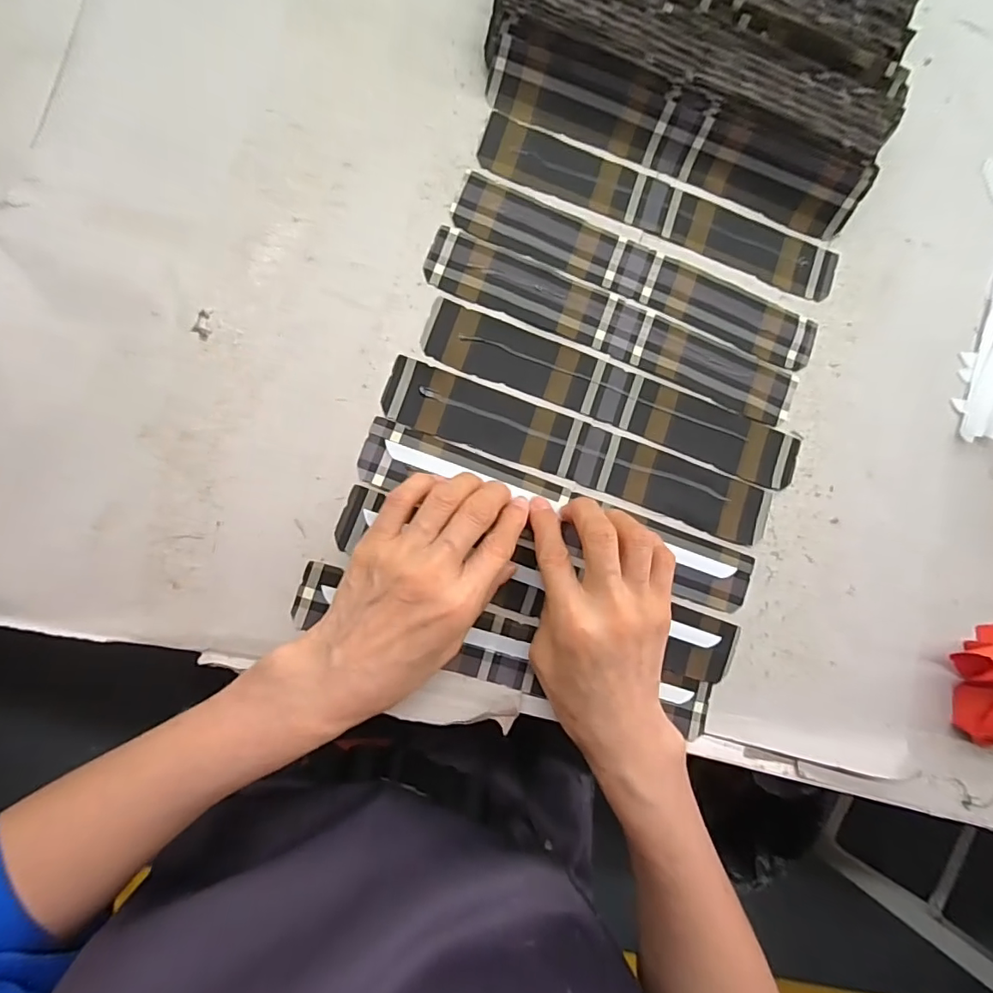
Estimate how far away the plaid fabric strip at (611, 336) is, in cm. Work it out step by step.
Endpoints: (429, 252), (789, 399)
Real span ≈ 25.8 cm
Apparent span = √((789 - 429)² + (399 - 252)²) = 389 px
Focal length ≈ 530 px
Distance = focal length × real span / apparent span = 530 × 25.8 / 389 = 35.2 cm
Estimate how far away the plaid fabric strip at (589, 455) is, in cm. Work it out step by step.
Endpoints: (386, 385), (760, 518)
Real span ≈ 25.5 cm
Apparent span = √((760 - 386)² + (518 - 385)²) = 397 px
Distance = focal length × real span / apparent span = 530 × 25.5 / 397 = 34.0 cm
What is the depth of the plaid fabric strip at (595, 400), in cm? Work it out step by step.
Endpoints: (429, 326), (795, 466)
Real span ≈ 25.6 cm
Apparent span = √((795 - 429)² + (466 - 326)²) = 392 px
Distance = focal length × real span / apparent span = 530 × 25.6 / 392 = 34.6 cm
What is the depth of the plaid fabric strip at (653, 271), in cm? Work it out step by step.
Endpoints: (459, 198), (811, 349)
Real span ≈ 25.7 cm
Apparent span = √((811 - 459)² + (349 - 198)²) = 383 px
Distance = focal length × real span / apparent span = 530 × 25.7 / 383 = 35.6 cm
